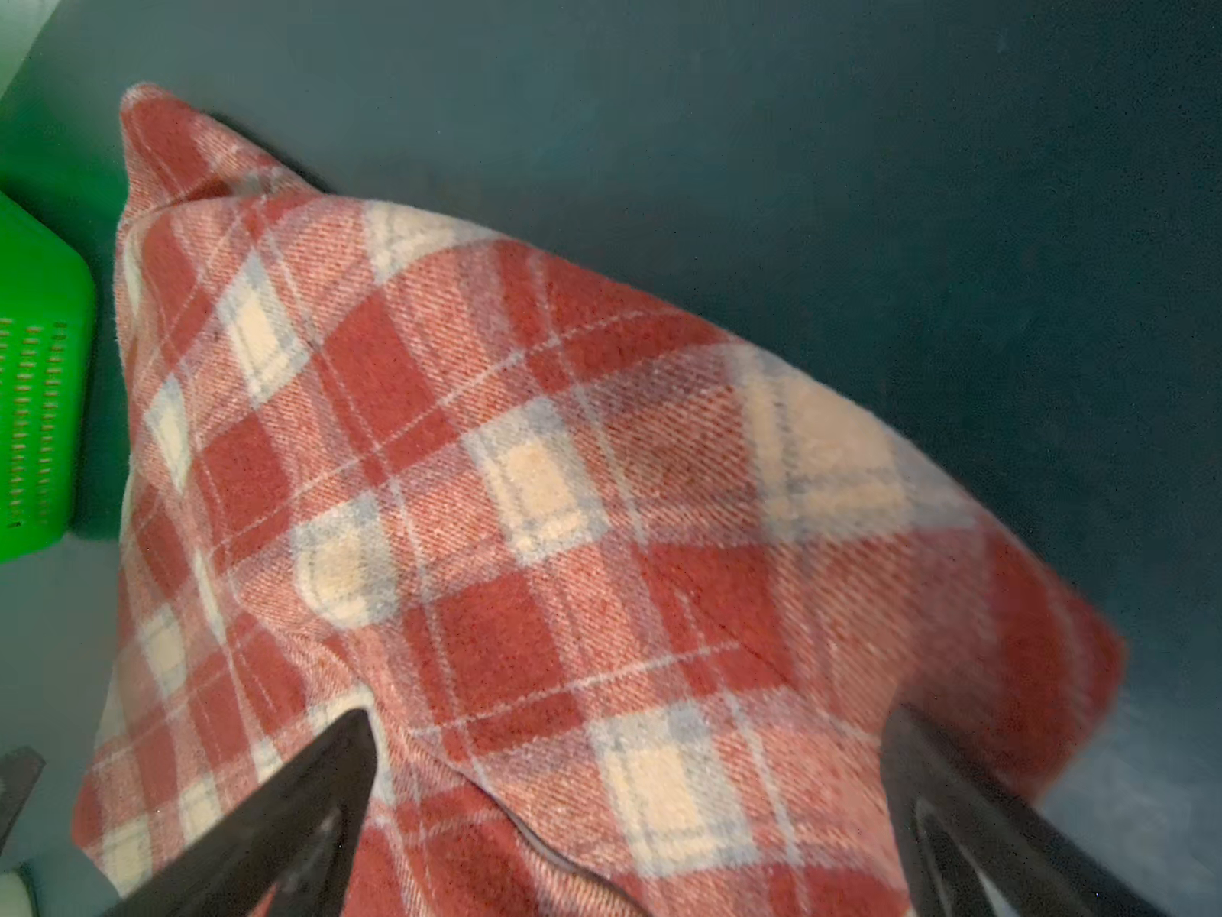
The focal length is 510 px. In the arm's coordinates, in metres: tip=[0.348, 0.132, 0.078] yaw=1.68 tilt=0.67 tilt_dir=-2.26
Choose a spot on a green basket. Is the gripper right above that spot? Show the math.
Green basket: pixel (17, 341)
Going straight down, the gripper lands at: (692, 655)
Gap right in the image ~ -0.397 m
Gap up in the image ~ 0.106 m
Image right, in the arm's axes = (cos(yaw), sin(yaw)) = (cos(1.68), sin(1.68)) = (-0.109, 0.994)
Image up, in the arm's axes = (-sin(yaw), cos(yaw)) = (-0.994, -0.109)
Move = gap right * image right + gap up * image up = -0.397 * (-0.109, 0.994) + 0.106 * (-0.994, -0.109) = (-0.062, -0.406) m
Goal = tip + move = (0.348, 0.132) + (-0.062, -0.406) = (0.286, -0.274) m
Distance to move = sqrt((-0.062)**2 + (-0.406)**2) = 0.411 m
Lined up (within 0.02 m)? 0.411 >= 0.02, so no
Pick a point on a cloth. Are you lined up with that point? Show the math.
Cloth: pixel (495, 510)
Going straight down, the gripper lands at: (692, 655)
Gap right in the image ~ -0.061 m
Gap up in the image ~ 0.032 m
Image right, in the arm's axes = (cos(yaw), sin(yaw)) = (cos(1.68), sin(1.68)) = (-0.109, 0.994)
Image up, in the arm's axes = (-sin(yaw), cos(yaw)) = (-0.994, -0.109)
Move = gap right * image right + gap up * image up = -0.061 * (-0.109, 0.994) + 0.032 * (-0.994, -0.109) = (-0.025, -0.064) m
Goal = tip + move = (0.348, 0.132) + (-0.025, -0.064) = (0.323, 0.068) m
Distance to move = sqrt((-0.025)**2 + (-0.064)**2) = 0.069 m
Lined up (within 0.02 m)? 0.069 >= 0.02, so no
